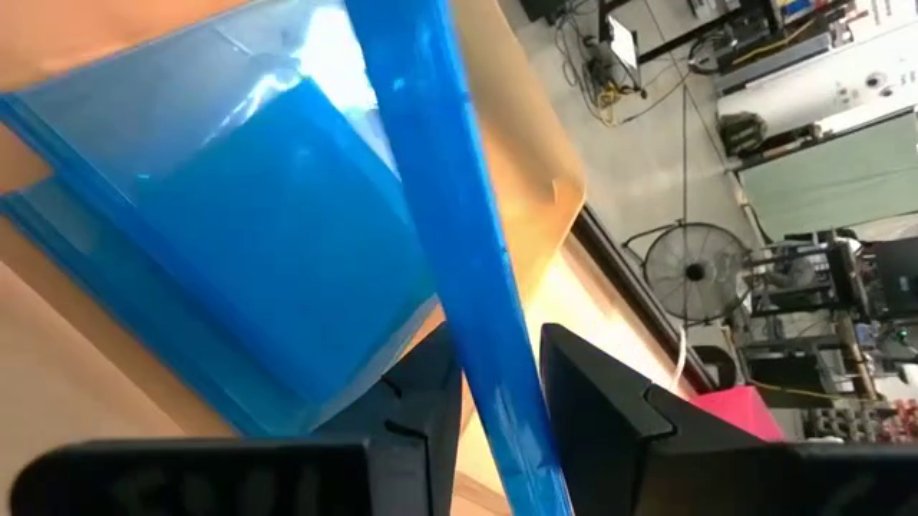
1. L/R offset to the bright blue jewel case @ [215, 245] from the tips?
A) right 0.091 m
B) left 0.091 m
B)
2. tcp to the bright blue jewel case @ [215, 245] along the approach axis, how far
A) 0.047 m
B) 0.011 m
C) 0.005 m
D) 0.022 m
A)
